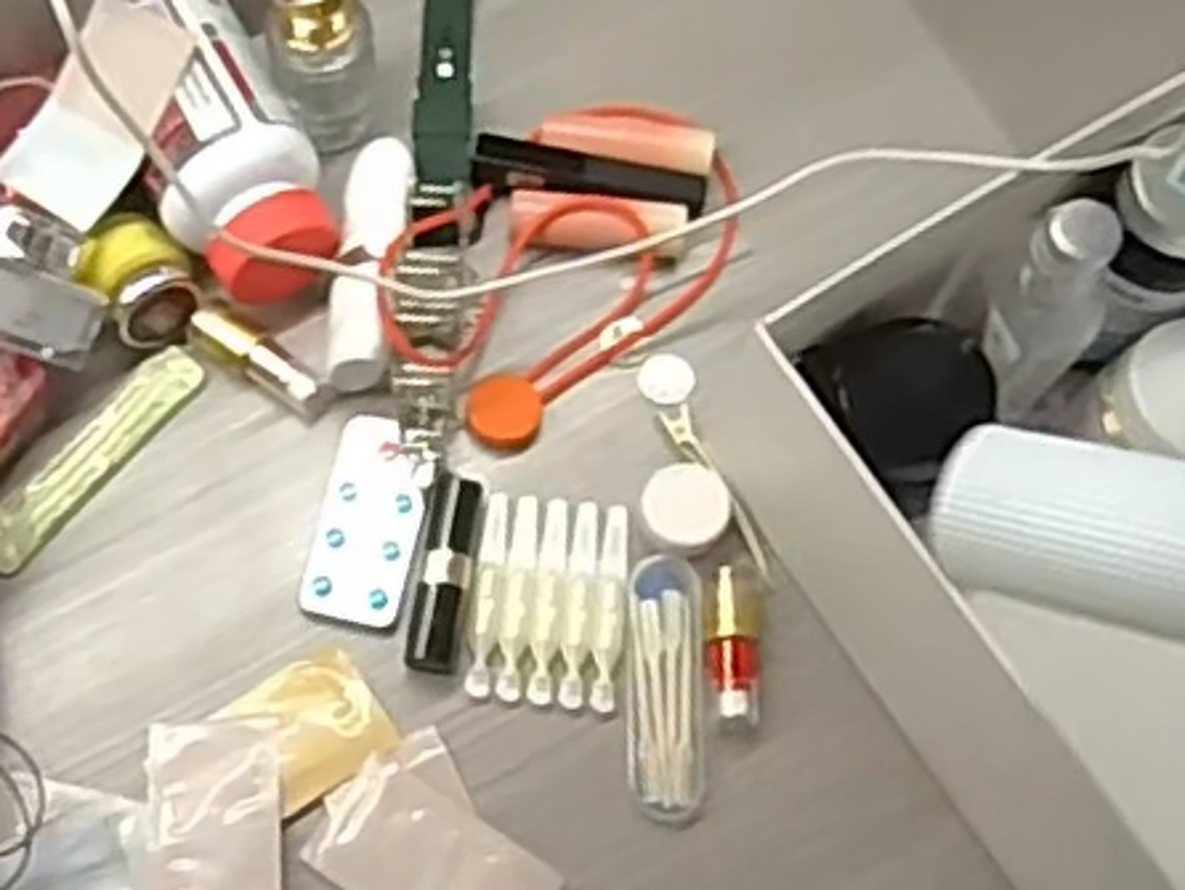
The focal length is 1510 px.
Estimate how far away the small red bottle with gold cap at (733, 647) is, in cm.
57.5
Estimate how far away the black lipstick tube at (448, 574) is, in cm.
58.2
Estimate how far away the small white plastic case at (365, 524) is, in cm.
59.3
